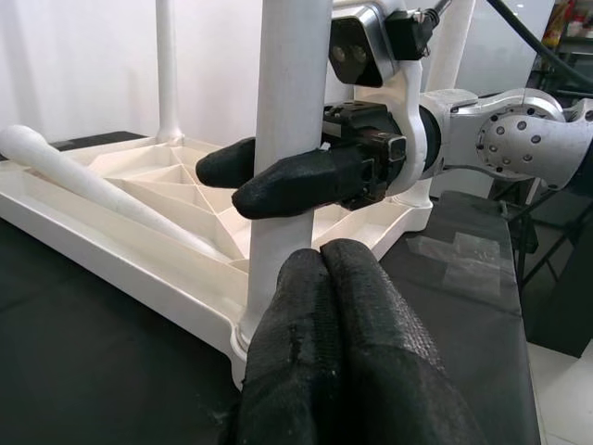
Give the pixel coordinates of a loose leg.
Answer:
(84, 181)

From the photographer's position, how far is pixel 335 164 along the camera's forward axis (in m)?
0.177

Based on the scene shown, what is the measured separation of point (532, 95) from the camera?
0.227 metres

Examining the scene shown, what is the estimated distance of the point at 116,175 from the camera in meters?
0.505

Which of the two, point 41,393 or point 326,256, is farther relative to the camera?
point 41,393

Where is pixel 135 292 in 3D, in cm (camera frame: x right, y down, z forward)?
(-12.6, 5.3, 29.2)

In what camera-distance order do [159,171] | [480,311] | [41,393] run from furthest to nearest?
1. [159,171]
2. [480,311]
3. [41,393]

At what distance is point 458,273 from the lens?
406mm

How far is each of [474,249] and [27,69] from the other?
71.3 cm

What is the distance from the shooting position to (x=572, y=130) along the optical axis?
8.58 inches

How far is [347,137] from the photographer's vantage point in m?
0.200

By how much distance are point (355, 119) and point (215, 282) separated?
0.512 ft

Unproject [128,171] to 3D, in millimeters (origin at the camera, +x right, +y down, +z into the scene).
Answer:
(-238, -72, 525)

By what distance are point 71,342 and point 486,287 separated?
1.212 ft

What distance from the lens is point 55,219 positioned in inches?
14.72

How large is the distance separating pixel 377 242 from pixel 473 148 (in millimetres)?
154

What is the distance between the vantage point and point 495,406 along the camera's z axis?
24.9 centimetres

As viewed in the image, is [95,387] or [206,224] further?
[206,224]
